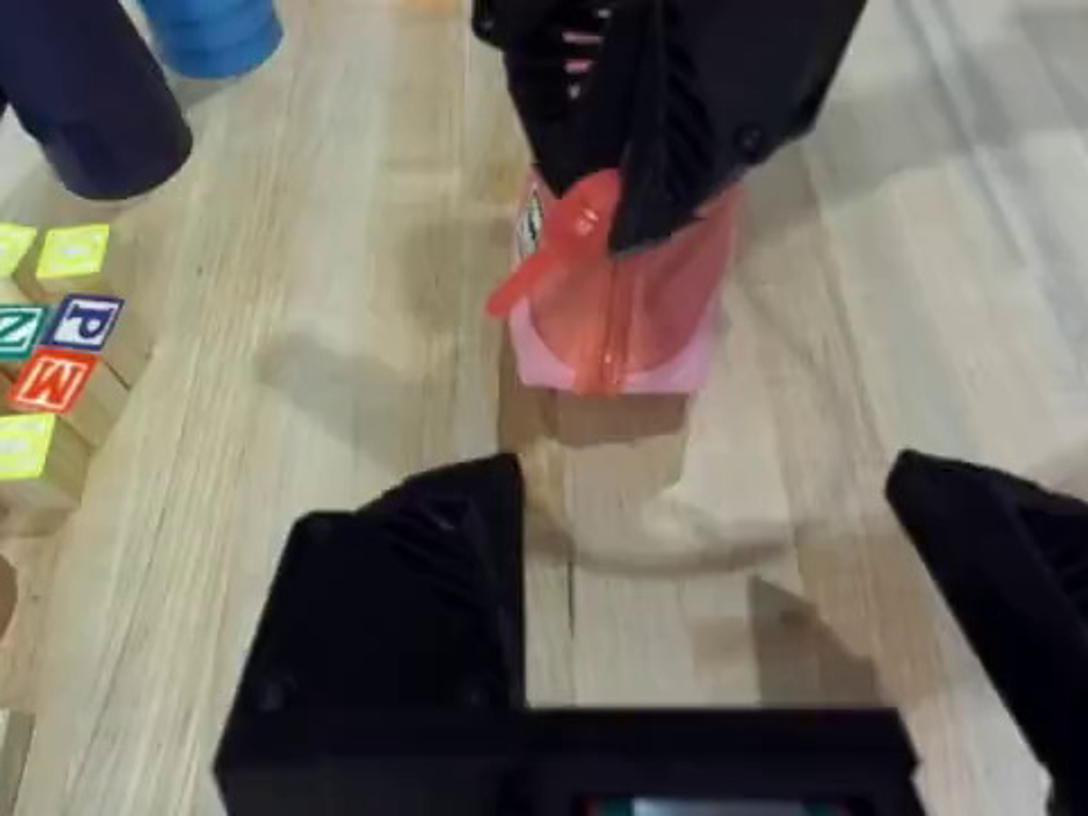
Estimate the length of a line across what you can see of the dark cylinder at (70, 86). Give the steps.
True size: about 6.9 cm
Opposite edges: (19, 115), (144, 46)
Size in pixels = sqrt((144 - 19)^2 + (115 - 46)^2) = 143 px
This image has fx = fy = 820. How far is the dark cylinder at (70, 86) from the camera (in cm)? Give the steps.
Distance = focal length * true size / size in pixels = 820 * 6.9 / 143 = 39.6 cm
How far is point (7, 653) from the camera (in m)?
0.321
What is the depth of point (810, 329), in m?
0.383
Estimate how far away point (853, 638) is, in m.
0.311
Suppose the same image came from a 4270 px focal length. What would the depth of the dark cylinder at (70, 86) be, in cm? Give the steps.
Distance = focal length * true size / size in pixels = 4270 * 6.9 / 143 = 206.0 cm
